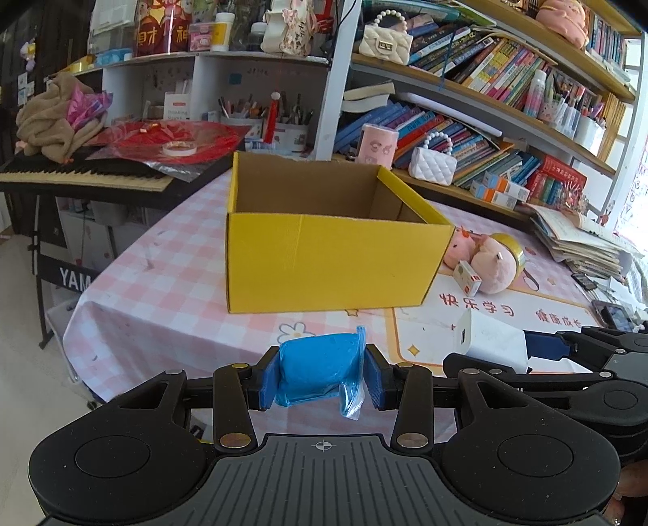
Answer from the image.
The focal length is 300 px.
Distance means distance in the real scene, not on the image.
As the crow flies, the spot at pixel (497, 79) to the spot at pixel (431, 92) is 20.3 centimetres.
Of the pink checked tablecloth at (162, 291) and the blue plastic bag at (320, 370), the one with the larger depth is the pink checked tablecloth.
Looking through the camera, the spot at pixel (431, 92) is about 70.3 centimetres away.
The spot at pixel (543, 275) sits 54.9 centimetres from the camera.
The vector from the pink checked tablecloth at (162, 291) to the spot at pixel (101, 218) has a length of 96.0 centimetres.
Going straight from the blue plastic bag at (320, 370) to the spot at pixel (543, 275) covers 65.0 centimetres.
